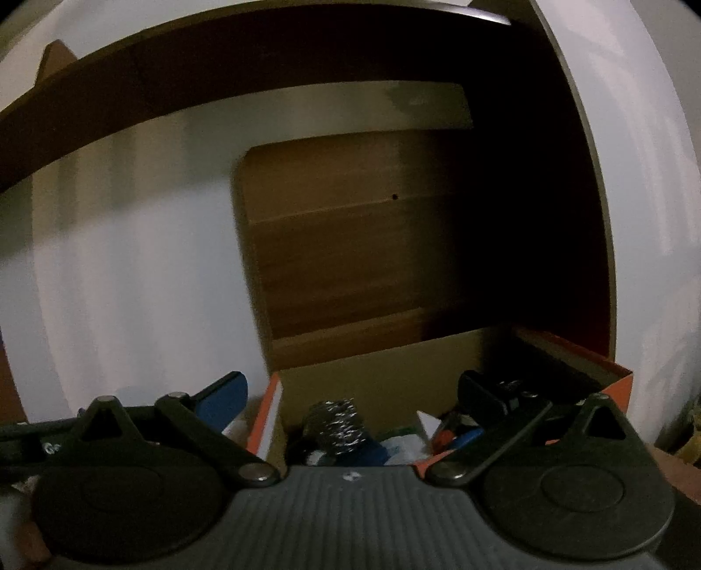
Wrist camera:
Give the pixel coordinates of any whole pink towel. Not in frame.
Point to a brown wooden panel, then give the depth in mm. [351, 245], 352 mm
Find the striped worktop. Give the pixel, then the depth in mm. Not in this picture.
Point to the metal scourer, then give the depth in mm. [335, 421], 271 mm
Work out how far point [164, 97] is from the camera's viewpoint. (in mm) 266 mm.
